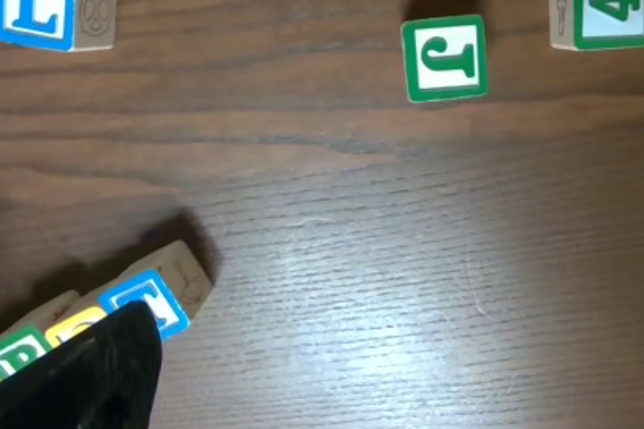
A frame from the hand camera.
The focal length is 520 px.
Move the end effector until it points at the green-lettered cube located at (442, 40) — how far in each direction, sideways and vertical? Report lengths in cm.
1.9cm right / 2.8cm up
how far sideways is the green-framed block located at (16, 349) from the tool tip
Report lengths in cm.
16.0cm left
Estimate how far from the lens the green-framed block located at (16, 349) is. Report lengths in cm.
Around 21.8cm
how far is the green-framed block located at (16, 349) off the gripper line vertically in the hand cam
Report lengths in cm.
9.8cm down
